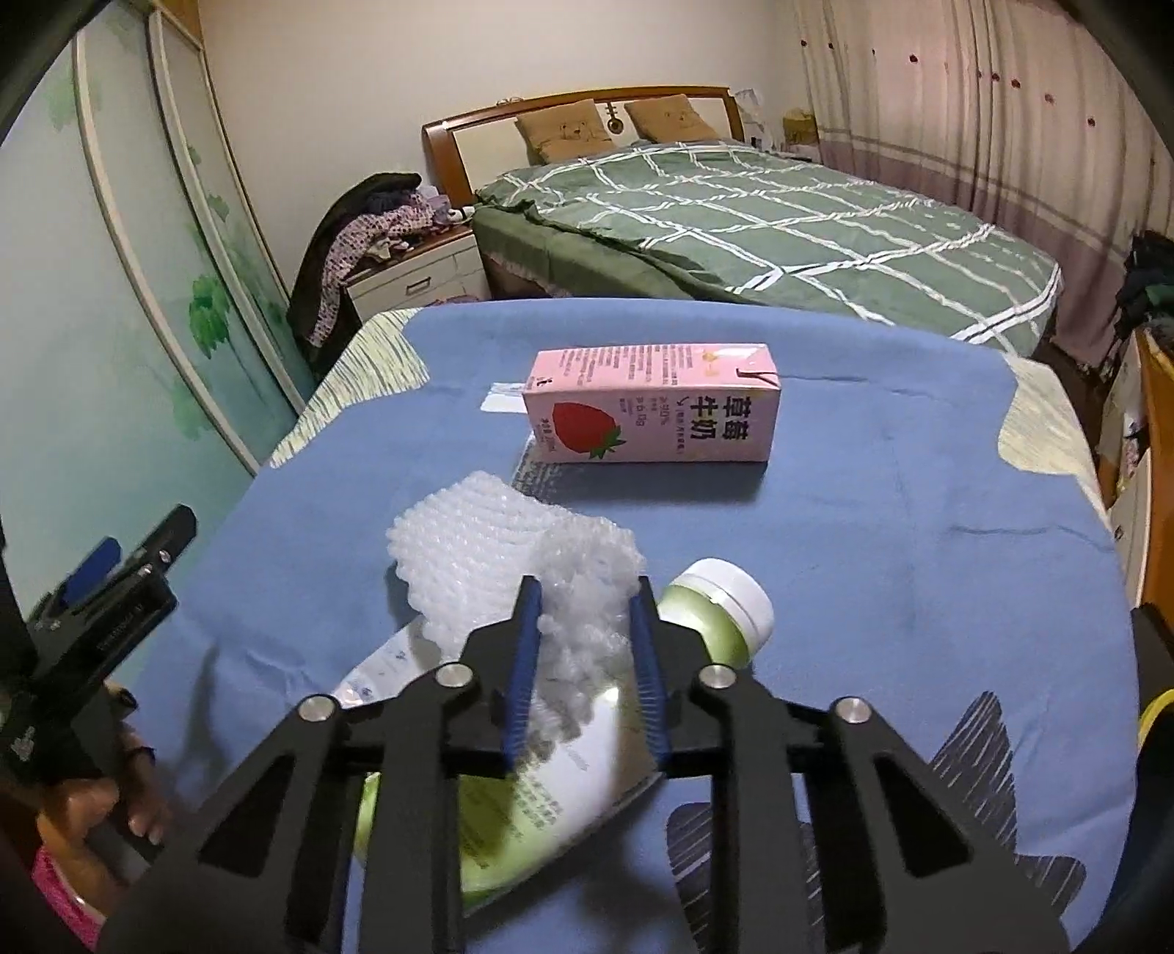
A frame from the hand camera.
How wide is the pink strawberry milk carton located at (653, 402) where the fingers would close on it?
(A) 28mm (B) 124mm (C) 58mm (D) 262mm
C

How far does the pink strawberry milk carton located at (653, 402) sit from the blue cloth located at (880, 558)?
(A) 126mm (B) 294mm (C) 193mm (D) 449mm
A

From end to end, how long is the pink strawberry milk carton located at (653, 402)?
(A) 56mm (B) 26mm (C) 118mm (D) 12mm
C

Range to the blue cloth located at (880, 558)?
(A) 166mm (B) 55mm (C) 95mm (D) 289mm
A

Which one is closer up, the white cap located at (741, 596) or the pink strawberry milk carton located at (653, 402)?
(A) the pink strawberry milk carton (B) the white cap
B

